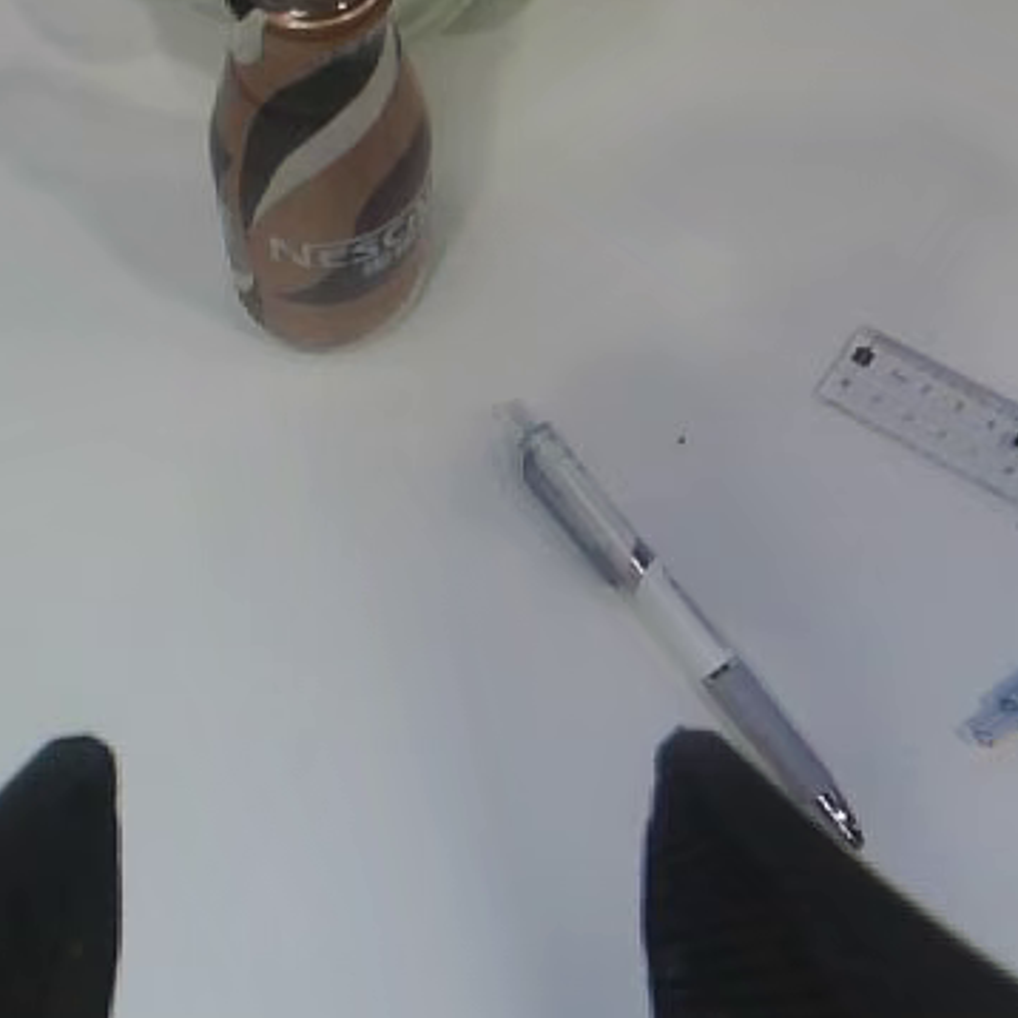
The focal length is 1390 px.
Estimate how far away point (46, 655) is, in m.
0.38
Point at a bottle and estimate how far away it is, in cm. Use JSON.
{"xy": [319, 129], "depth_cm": 32.0}
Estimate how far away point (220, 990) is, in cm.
35.3
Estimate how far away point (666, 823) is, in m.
0.11
